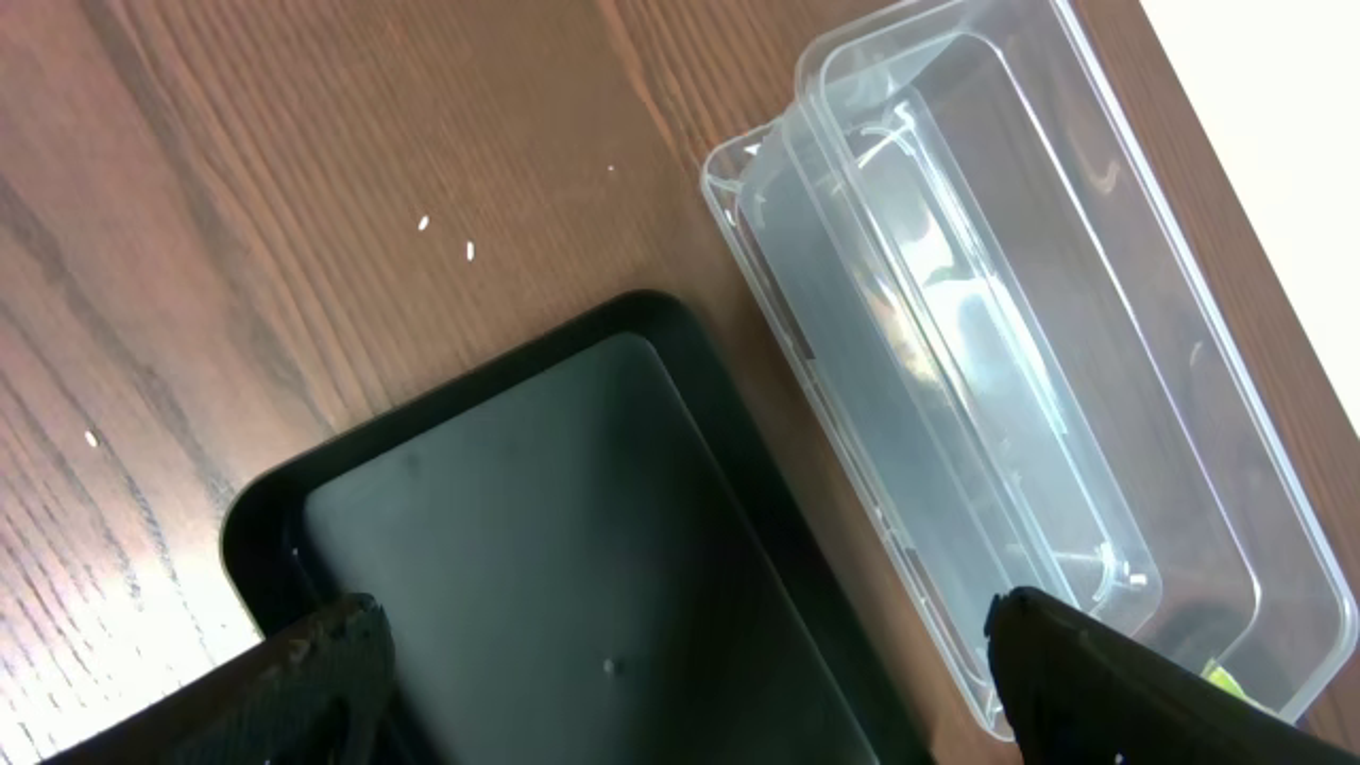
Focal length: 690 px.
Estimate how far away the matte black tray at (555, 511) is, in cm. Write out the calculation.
Real size ≈ 18.9 cm
Edge pixels: (386, 727), (798, 510)
Apparent size = sqrt((798 - 386)^2 + (727 - 510)^2) = 466 px
Distance from the camera = focal length * real size / apparent size = 690 * 18.9 / 466 = 28.0 cm
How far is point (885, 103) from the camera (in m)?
0.352
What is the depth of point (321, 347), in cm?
27.4
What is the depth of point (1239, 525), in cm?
31.0
